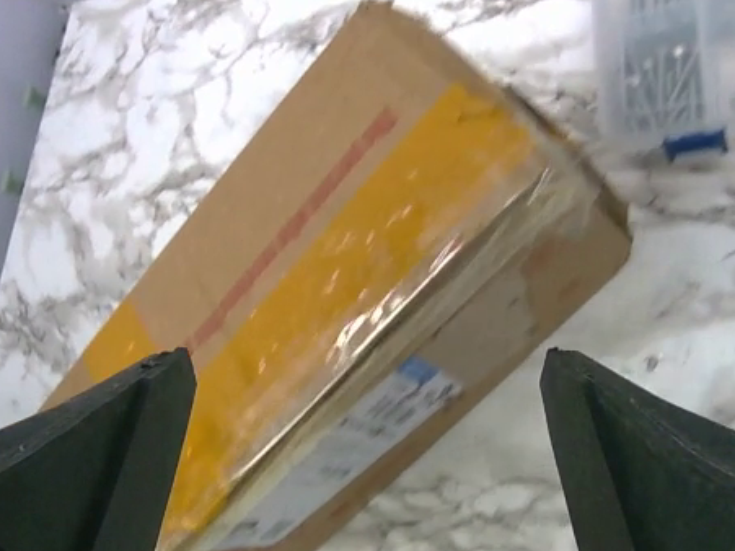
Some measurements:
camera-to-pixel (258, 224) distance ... 280 millimeters.
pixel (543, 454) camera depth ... 332 millimeters.
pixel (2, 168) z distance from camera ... 728 millimeters.
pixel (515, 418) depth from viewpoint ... 344 millimeters.
